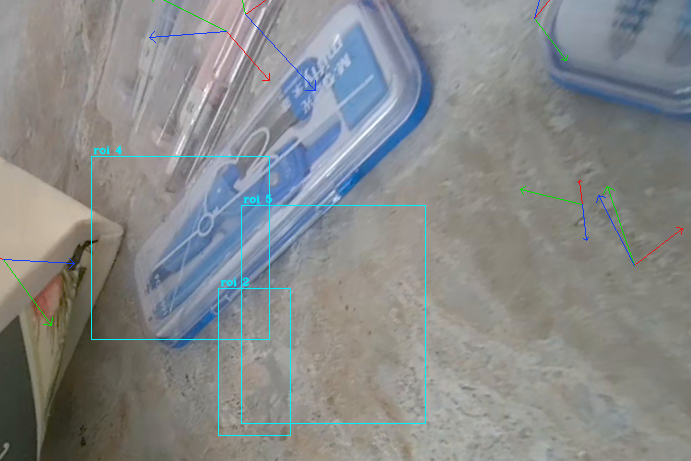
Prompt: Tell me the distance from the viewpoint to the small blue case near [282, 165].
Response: 23.4 cm or so.

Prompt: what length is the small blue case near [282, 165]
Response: It comes to about 15.4 cm.

